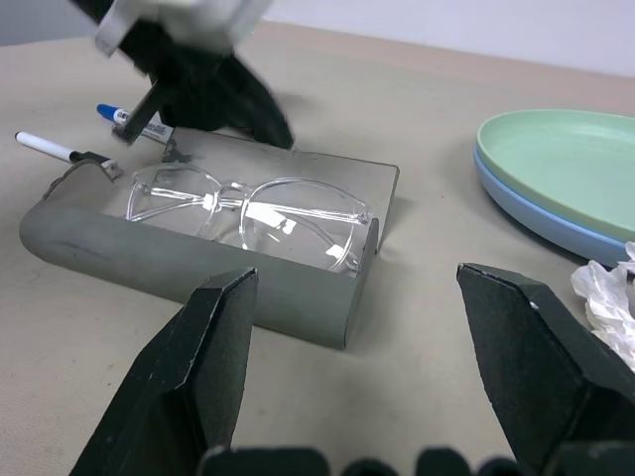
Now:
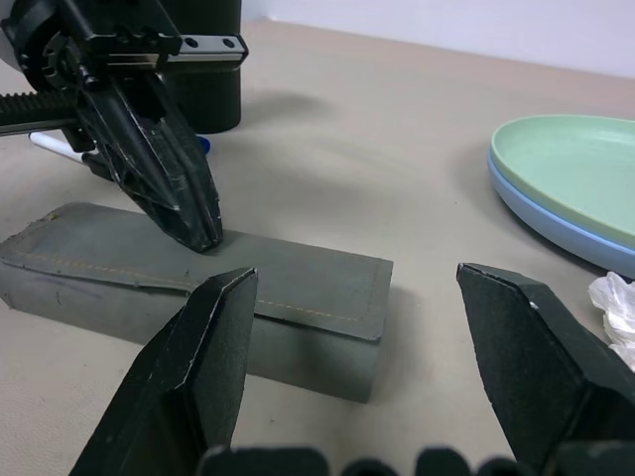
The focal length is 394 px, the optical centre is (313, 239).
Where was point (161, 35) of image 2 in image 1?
moved
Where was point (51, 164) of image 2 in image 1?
[36, 162]
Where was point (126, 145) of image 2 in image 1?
moved
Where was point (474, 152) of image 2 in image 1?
[460, 147]
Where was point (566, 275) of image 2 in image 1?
[549, 265]
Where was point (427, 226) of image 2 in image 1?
[414, 220]
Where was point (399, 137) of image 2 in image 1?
[386, 133]
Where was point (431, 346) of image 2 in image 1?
[418, 336]
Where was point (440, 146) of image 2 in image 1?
[426, 141]
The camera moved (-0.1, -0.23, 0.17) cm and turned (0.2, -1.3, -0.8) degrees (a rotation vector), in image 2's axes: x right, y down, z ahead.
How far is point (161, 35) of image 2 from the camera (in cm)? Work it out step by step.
Same point in image 1: it moved, so can't triangulate
Estimated depth ≈ 14.5 cm
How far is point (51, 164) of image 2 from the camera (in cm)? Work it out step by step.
Same point in image 1: (36, 162)
Lens distortion: small
With the camera's turn undone = (36, 162) rotated by (-0.2, 1.3, 0.8) degrees = (50, 161)
Shift in y = 161 − 164 = -3 px, too small to triangulate
Estimated depth ≈ 24.7 cm
